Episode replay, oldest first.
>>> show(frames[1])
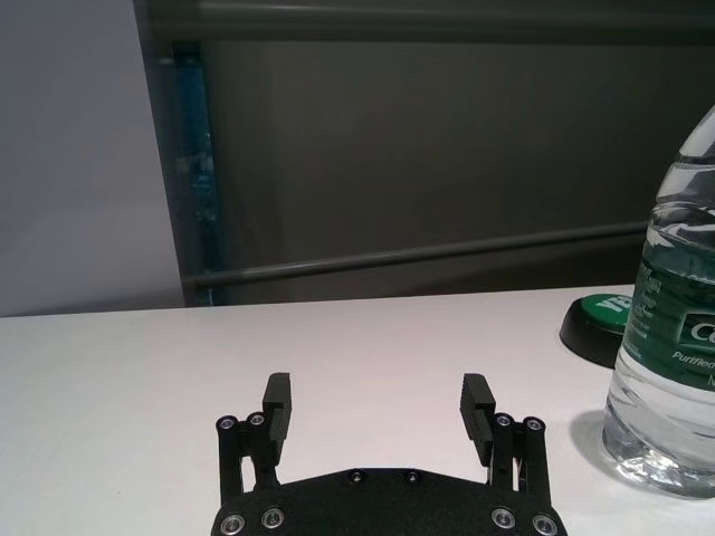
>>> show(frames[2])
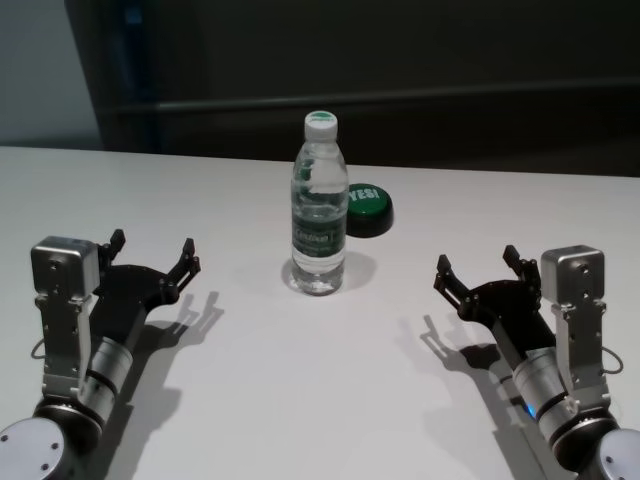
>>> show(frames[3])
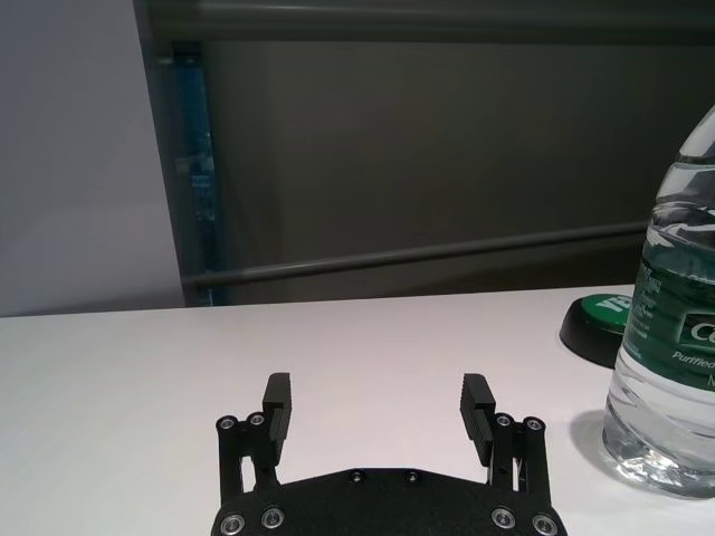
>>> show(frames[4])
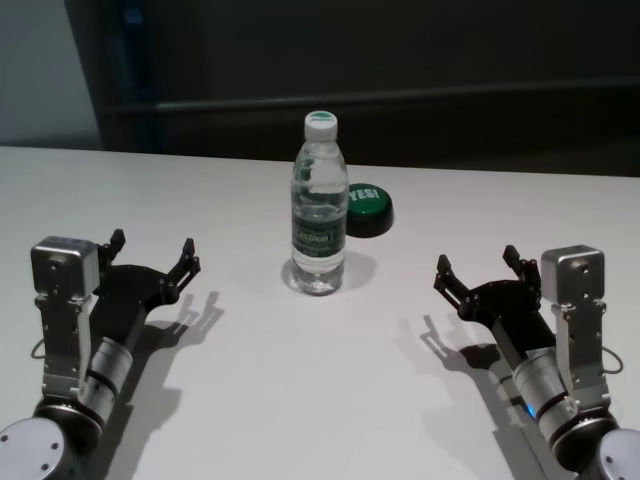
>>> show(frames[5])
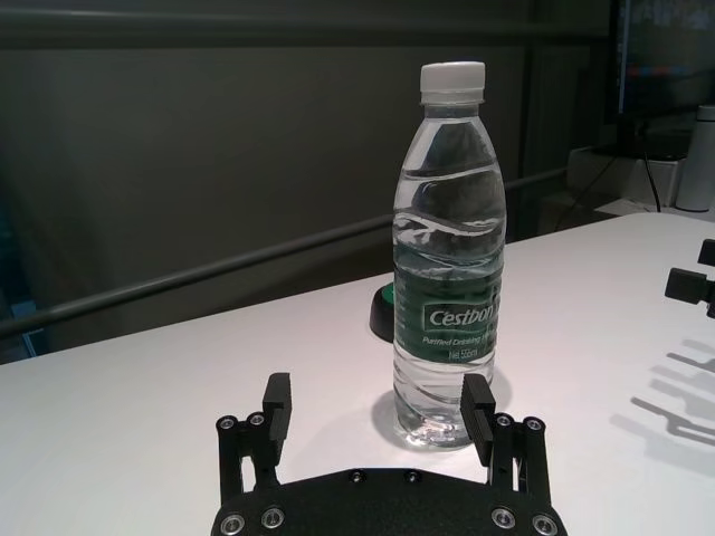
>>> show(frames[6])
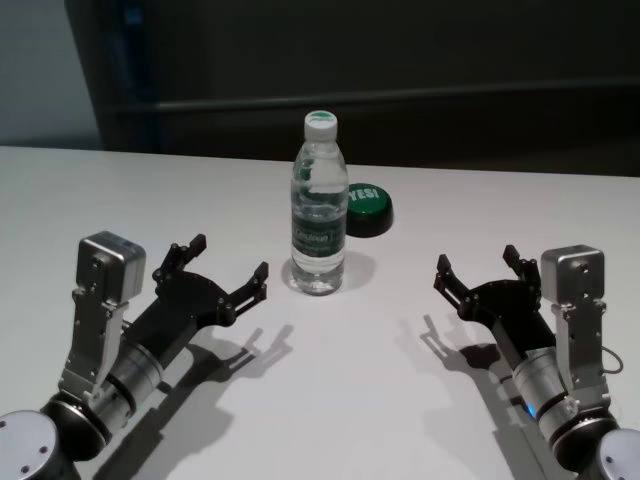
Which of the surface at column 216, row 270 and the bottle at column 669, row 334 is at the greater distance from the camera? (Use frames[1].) surface at column 216, row 270
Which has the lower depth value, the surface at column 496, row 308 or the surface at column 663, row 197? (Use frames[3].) surface at column 663, row 197
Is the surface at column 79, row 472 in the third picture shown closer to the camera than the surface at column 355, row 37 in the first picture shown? yes
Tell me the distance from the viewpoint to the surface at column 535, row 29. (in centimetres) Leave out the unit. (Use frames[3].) 64.4
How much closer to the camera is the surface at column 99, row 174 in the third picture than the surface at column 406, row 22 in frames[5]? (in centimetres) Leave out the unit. 30.6
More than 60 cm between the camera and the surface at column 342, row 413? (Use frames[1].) no
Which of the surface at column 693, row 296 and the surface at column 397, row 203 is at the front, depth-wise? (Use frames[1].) surface at column 693, row 296
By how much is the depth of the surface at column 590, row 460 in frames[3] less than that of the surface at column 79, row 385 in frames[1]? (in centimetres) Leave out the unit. 9.1
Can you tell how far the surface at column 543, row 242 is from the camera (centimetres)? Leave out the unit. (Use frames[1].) 80.9
